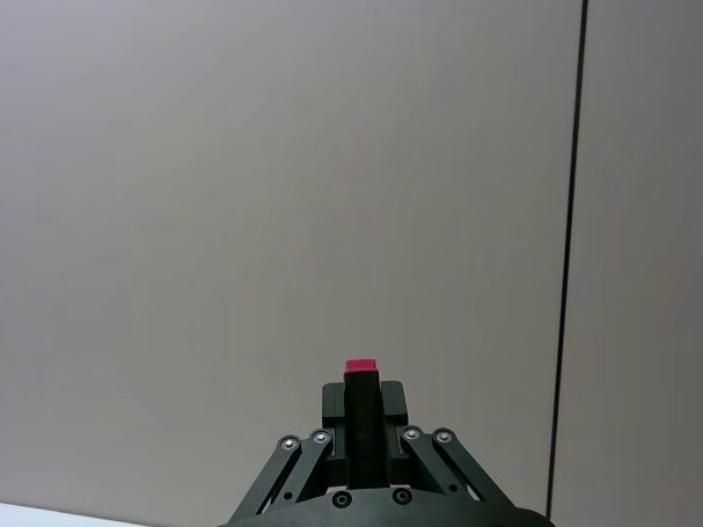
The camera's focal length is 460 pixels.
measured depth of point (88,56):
40.4 cm
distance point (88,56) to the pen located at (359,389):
41.6 cm
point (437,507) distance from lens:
9.7 cm
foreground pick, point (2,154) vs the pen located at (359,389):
the pen located at (359,389)
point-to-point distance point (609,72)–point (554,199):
9.5 cm
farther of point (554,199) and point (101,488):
point (101,488)
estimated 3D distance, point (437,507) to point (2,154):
52.1 cm
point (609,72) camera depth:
31.7 cm
